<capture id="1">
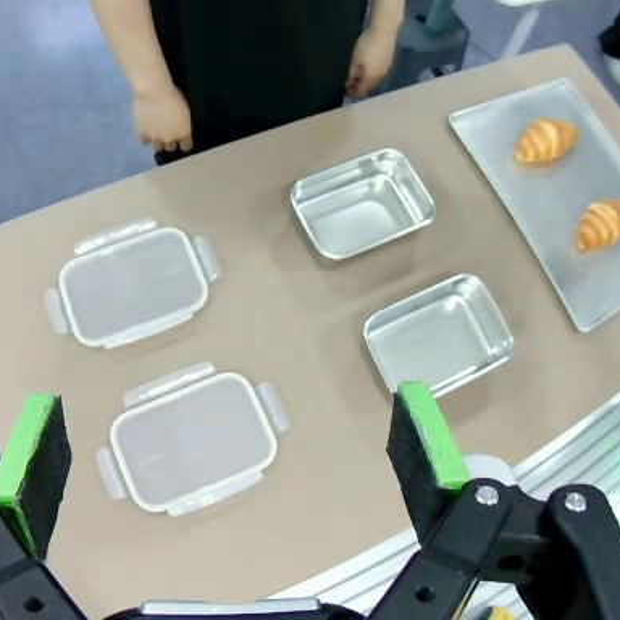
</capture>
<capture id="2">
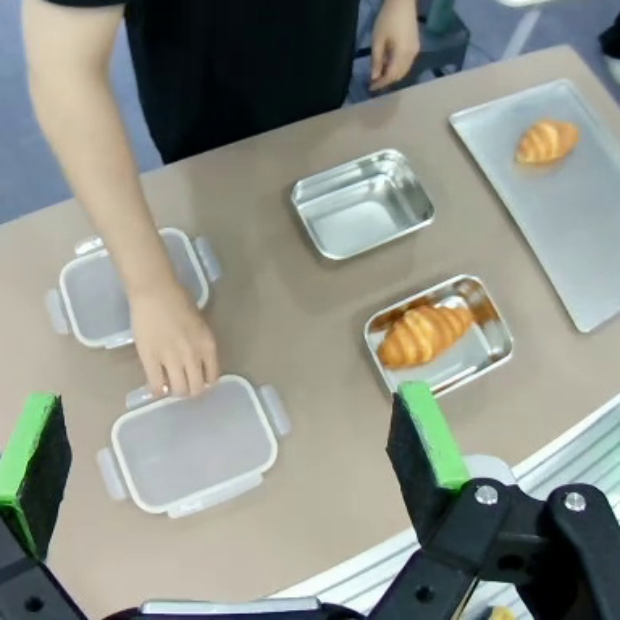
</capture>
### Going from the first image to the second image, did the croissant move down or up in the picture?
down

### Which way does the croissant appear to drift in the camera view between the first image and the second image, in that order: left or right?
left

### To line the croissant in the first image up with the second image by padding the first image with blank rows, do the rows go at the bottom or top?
top

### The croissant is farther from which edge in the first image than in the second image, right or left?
left

